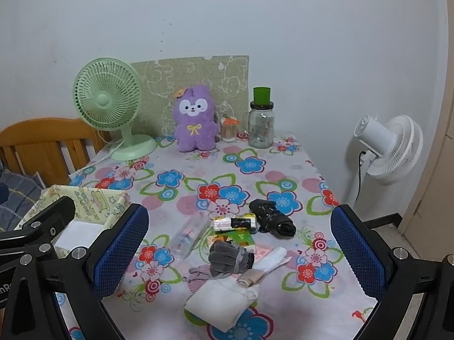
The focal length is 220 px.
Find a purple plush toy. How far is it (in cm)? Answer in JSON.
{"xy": [194, 120], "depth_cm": 66.4}
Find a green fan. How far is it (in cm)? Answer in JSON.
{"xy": [109, 103], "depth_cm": 50.8}
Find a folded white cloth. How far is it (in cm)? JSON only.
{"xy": [220, 299], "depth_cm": 23.7}
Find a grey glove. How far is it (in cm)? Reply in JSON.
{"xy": [230, 258], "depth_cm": 27.1}
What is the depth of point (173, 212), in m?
0.43
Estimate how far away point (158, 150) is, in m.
0.69
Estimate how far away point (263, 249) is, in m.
0.33
